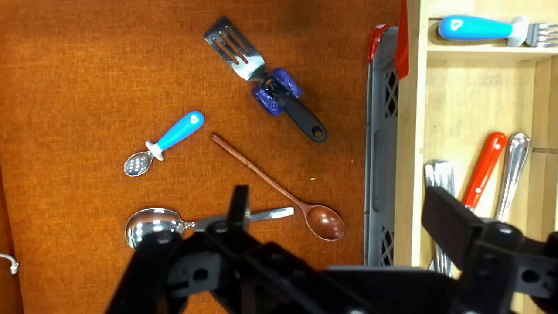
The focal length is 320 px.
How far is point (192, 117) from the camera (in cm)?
42.3
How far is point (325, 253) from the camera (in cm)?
47.3
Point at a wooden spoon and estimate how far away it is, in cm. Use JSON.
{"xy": [324, 221], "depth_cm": 45.3}
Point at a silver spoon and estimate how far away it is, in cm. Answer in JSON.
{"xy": [138, 162], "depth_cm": 42.8}
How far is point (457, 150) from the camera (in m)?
0.352
